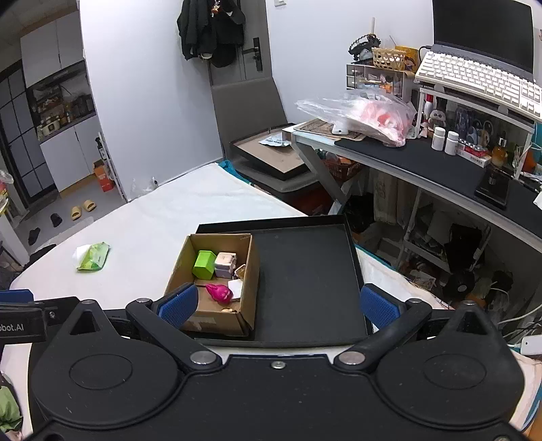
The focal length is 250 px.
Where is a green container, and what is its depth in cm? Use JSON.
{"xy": [204, 267], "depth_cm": 53.1}
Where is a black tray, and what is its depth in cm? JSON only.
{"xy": [311, 279], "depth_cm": 55.0}
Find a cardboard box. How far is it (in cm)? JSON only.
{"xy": [209, 317], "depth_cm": 40.4}
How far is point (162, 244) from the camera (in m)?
0.687
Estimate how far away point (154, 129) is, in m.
1.632
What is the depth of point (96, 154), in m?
2.291
